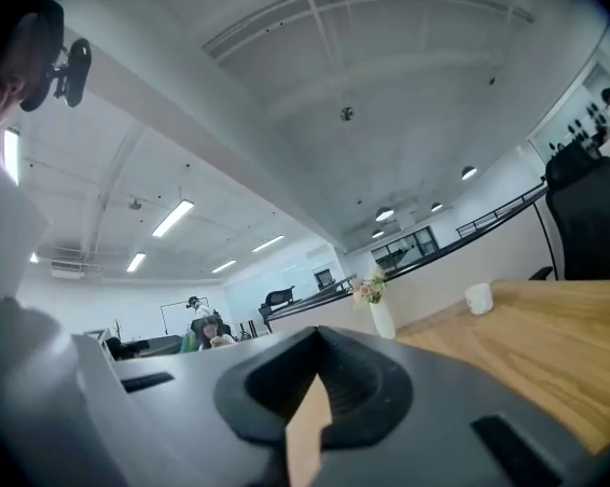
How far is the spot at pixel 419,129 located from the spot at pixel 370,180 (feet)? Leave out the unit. 6.2
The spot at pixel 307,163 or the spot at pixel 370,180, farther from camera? spot at pixel 370,180
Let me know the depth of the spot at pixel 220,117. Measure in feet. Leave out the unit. 3.3
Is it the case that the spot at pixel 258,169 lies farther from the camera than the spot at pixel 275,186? no
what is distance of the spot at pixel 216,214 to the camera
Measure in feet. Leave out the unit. 13.0
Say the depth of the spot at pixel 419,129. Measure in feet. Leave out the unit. 9.0
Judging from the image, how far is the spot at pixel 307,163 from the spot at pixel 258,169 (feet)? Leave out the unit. 7.1
